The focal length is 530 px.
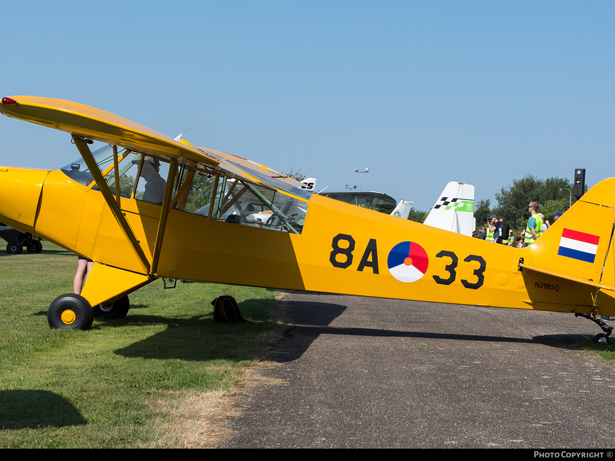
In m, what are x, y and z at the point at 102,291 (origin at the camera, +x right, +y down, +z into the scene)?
(-2.59, 0.77, 6.63)

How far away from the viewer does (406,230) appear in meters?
6.88

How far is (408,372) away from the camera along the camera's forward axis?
541cm

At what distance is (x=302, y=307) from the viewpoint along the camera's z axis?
9921 mm

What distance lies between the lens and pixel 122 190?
6.83m

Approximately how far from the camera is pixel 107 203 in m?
6.76

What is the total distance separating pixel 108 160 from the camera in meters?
6.85

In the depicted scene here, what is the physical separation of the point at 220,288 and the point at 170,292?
4.25 ft

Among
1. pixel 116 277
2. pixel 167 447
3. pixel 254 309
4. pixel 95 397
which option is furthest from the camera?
pixel 254 309

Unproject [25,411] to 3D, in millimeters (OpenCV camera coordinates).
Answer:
(-1970, 1261, 3657)

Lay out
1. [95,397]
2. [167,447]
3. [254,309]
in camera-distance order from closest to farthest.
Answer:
[167,447]
[95,397]
[254,309]

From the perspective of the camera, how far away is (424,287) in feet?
22.4

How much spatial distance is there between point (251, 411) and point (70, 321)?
11.4ft

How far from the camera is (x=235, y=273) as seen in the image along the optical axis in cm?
679

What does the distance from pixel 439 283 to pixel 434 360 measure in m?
1.18

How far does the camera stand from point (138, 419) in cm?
367

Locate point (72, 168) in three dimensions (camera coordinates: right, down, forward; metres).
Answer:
(-3.11, -0.82, 6.96)

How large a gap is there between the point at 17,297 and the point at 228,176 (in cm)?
495

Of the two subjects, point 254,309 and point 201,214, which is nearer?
point 201,214

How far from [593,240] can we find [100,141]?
6114mm

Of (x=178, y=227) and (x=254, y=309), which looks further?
(x=254, y=309)

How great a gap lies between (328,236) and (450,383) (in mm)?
2527

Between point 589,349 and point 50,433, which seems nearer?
point 50,433
